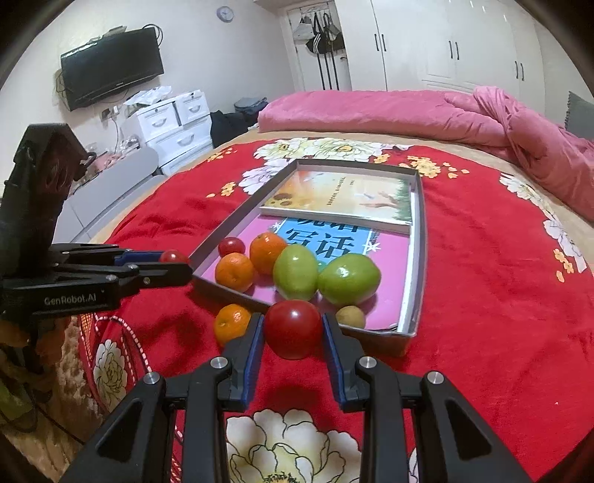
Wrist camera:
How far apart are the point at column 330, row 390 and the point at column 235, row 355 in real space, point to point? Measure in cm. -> 9.7
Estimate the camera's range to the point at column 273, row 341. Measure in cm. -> 10.7
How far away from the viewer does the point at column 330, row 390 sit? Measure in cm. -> 14.5
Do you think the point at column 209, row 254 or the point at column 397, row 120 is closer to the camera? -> point at column 209, row 254
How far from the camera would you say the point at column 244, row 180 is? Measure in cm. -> 41.0
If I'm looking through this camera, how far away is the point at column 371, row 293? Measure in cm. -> 17.4
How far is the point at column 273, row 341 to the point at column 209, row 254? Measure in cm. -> 17.9
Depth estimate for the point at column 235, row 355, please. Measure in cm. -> 8.4
